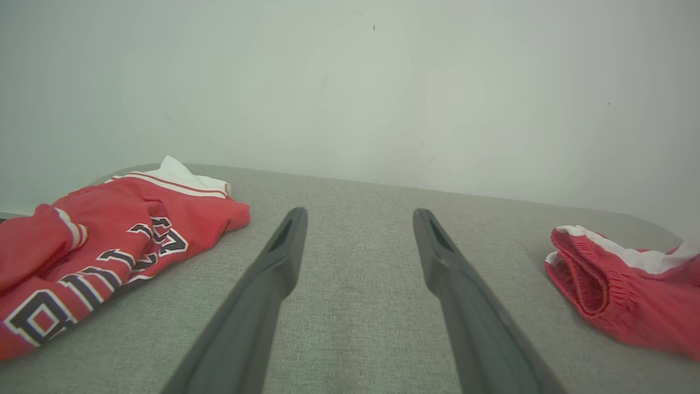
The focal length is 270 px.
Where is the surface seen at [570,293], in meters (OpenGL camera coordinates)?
(0.222, -0.087, -0.258)

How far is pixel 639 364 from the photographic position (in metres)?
0.21

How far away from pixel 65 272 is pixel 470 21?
66.5 cm

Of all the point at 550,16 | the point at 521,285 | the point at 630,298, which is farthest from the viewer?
the point at 550,16

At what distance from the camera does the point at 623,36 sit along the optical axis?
0.51 meters

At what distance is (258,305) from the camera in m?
0.07

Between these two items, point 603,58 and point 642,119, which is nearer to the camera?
point 603,58

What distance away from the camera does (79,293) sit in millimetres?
164

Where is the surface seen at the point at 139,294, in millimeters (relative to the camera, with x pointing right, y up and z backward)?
(-169, -69, -202)

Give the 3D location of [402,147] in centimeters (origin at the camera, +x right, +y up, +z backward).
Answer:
(11.7, 13.7, -59.9)

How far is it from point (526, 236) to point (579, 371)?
0.625 ft

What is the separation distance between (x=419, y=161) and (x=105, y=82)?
67.8cm

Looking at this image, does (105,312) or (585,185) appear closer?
(105,312)

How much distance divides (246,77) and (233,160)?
17.9 cm

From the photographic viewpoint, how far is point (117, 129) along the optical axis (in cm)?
54.3

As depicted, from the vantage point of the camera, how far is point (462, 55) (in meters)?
0.52

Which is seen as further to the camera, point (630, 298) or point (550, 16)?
point (550, 16)

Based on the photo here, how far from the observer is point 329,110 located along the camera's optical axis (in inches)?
21.72

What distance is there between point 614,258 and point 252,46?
2.031 feet

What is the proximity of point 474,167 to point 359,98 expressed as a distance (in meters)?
0.32

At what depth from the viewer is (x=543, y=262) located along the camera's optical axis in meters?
0.31

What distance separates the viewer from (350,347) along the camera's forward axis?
0.627 feet

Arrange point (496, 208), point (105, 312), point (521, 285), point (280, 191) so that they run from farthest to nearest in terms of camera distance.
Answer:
point (496, 208) > point (280, 191) > point (521, 285) > point (105, 312)
